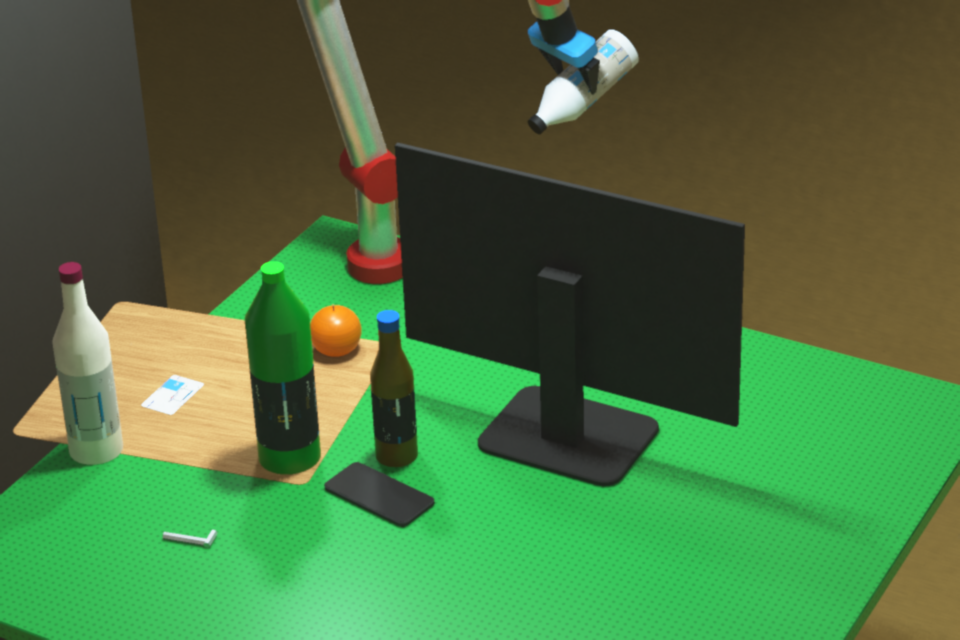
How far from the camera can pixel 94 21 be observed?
12.861 feet

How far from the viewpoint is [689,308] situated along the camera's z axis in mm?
3246

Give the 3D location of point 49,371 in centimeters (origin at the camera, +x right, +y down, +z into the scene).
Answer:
(-70.6, 8.4, 404.8)

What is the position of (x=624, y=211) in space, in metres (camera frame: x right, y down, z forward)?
(0.188, -0.141, 3.216)

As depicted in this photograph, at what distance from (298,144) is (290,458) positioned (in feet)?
7.27

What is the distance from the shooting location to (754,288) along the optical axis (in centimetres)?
497.6

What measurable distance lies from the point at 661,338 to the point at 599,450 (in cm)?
21.9

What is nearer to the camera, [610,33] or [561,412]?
[561,412]

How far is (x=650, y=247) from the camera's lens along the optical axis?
322.6 centimetres

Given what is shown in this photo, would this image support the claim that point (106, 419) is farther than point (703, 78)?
No

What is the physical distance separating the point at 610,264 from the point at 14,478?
4.107ft

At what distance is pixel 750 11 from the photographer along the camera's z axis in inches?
236.91

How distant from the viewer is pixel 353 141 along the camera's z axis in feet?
12.12

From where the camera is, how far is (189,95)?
574.8 centimetres

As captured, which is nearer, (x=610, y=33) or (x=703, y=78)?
(x=610, y=33)

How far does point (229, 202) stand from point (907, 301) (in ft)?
4.82

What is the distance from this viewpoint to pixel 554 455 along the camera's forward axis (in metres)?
3.42
